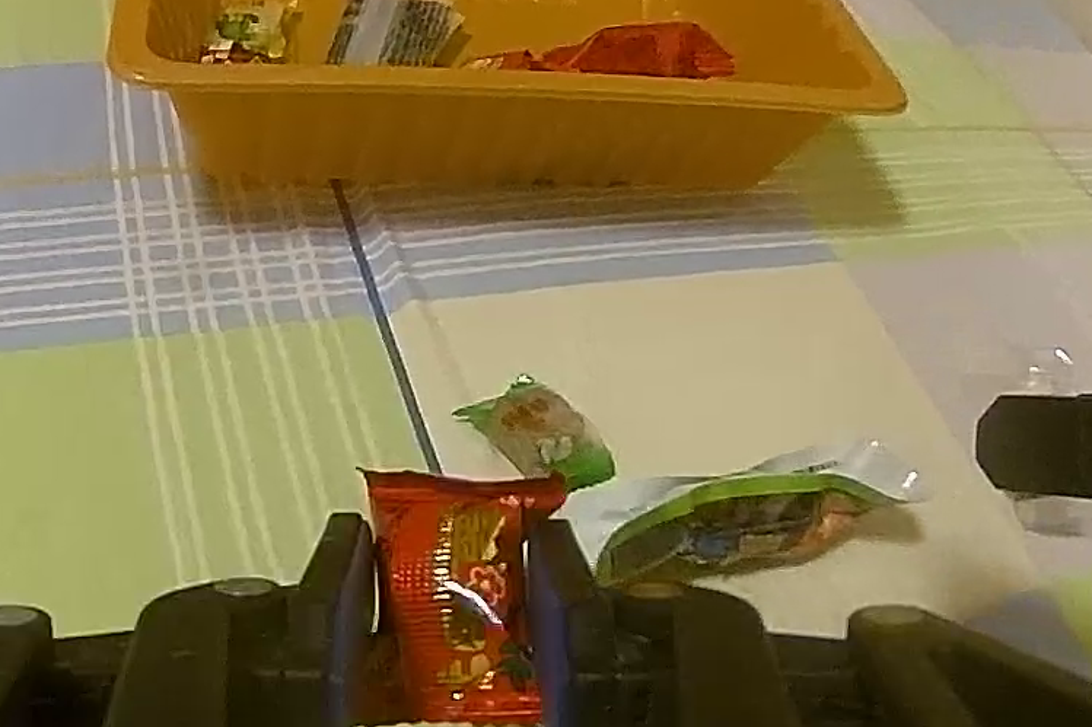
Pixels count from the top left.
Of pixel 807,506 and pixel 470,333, pixel 470,333 is lower.
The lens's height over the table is 25.5 cm.
